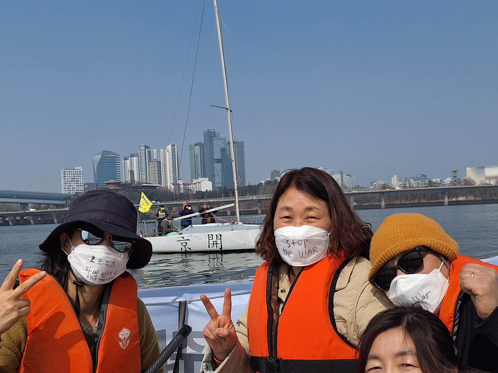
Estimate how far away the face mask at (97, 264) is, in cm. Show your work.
Edge pixels: (68, 260), (128, 260)
Physical size ≈ 13.4 cm
Size in pixels = 128 - 68 = 60 px
Focal length ≈ 590 px
Depth = focal length * physical size / size in pixels = 590 * 13.4 / 60 = 131.8 cm
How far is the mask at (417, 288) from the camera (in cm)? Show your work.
Edge pixels: (387, 291), (446, 291)
Physical size ≈ 13.5 cm
Size in pixels = 446 - 387 = 59 px
Depth = focal length * physical size / size in pixels = 590 * 13.5 / 59 = 135.0 cm
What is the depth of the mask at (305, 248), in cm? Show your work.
Edge pixels: (275, 243), (329, 243)
Physical size ≈ 12.0 cm
Size in pixels = 329 - 275 = 54 px
Depth = focal length * physical size / size in pixels = 590 * 12.0 / 54 = 131.1 cm
